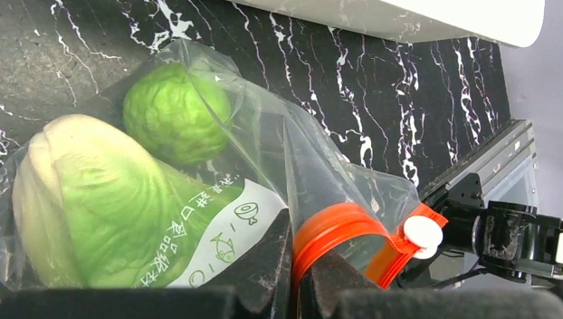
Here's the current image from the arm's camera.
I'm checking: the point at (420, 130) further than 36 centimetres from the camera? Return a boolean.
True
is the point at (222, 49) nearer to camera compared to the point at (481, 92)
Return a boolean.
True
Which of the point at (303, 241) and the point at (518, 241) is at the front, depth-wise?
The point at (303, 241)
